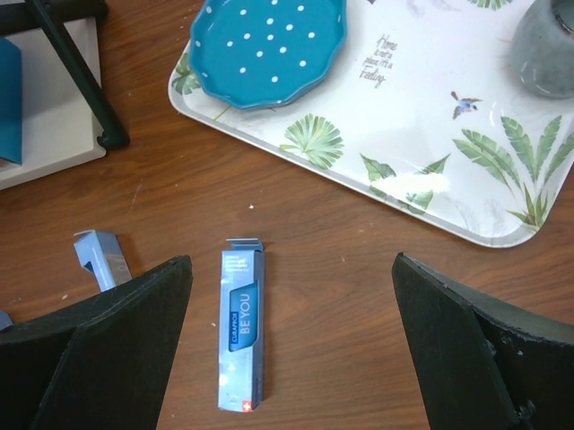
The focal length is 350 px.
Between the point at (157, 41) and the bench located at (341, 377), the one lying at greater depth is the point at (157, 41).
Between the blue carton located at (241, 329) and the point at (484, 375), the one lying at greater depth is the blue carton located at (241, 329).
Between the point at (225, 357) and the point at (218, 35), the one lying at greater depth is the point at (218, 35).
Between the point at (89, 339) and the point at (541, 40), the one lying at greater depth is the point at (541, 40).
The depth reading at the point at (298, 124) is forty centimetres.
